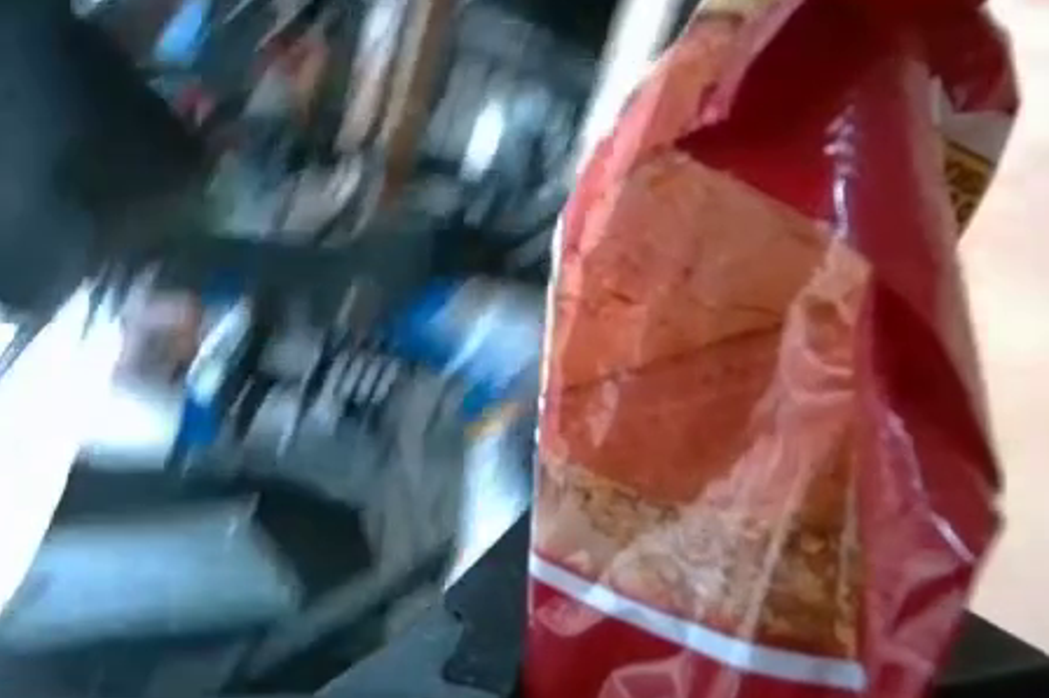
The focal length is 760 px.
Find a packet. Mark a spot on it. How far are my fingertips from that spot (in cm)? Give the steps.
Where the fingertips would meet: at (647, 538), depth ≈ 10.9 cm
Packet: at (766, 488), depth ≈ 5.7 cm
Forward = object depth - fingertip depth = 5.7 - 10.9 = -5.2 cm
Right of the fingertips ≈ 0.4 cm
Down from the fingertips ≈ -1.3 cm
Distance = sqrt(forward^2 + right^2 + down^2) = sqrt((-5.2)^2 + 0.4^2 + (-1.3)^2) = 5.4 cm
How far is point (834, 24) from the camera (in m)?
0.061
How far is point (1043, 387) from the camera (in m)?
0.243
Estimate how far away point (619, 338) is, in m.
0.061
